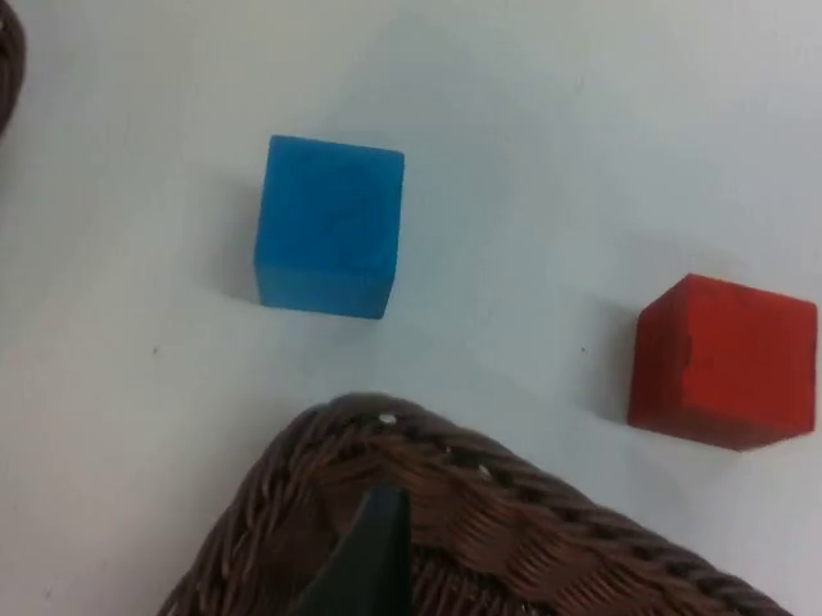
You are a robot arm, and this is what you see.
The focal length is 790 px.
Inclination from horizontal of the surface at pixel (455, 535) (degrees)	73°
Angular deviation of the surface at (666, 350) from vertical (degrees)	1°
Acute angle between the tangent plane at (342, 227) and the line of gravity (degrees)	89°
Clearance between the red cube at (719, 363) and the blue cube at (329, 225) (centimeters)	10.3 cm
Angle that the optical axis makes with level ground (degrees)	70°
